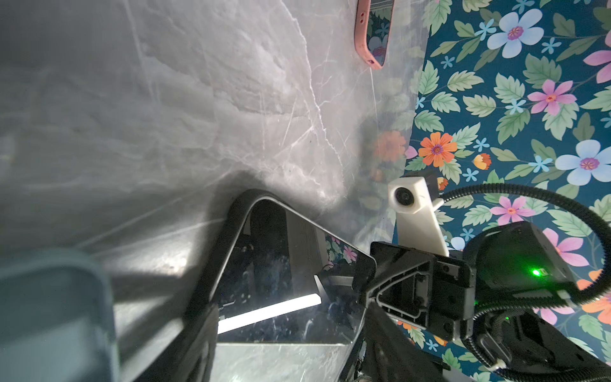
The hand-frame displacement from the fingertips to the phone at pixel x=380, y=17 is 91 millimetres right, 140 millimetres up and 203 millimetres forward.
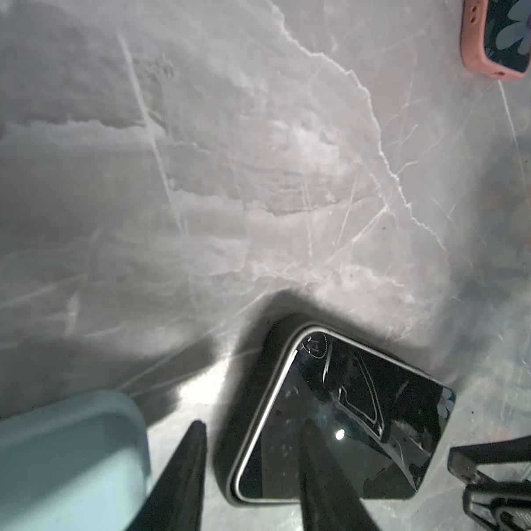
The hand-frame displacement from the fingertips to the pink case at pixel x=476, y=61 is 126 millimetres right, 110 millimetres up and 133 millimetres forward.
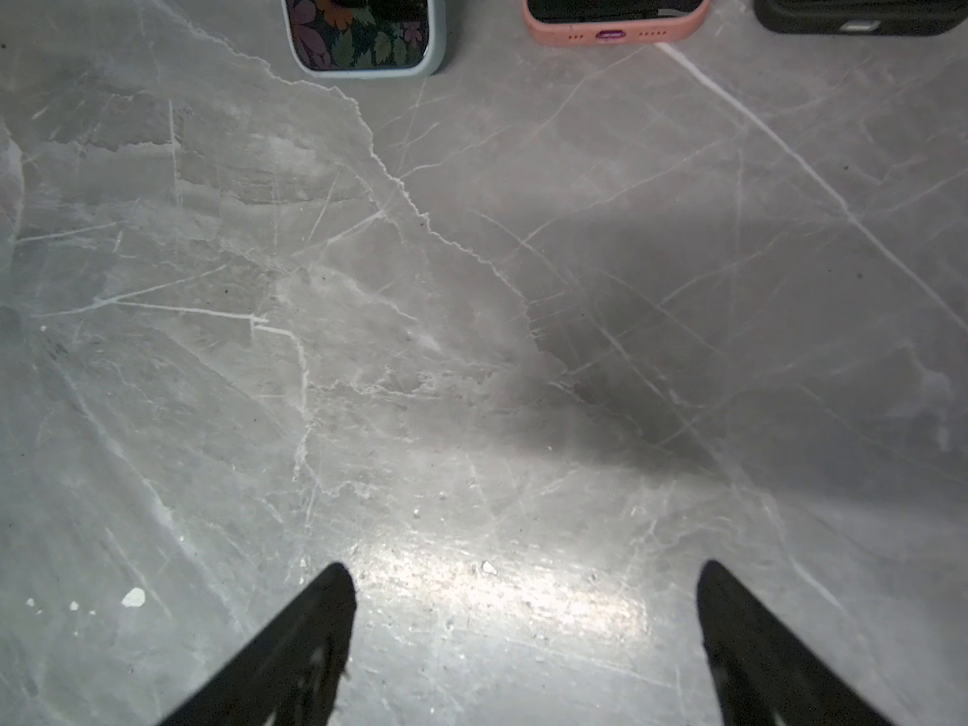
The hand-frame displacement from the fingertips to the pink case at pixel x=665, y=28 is 57 millimetres right, 121 millimetres up and 127 millimetres forward.
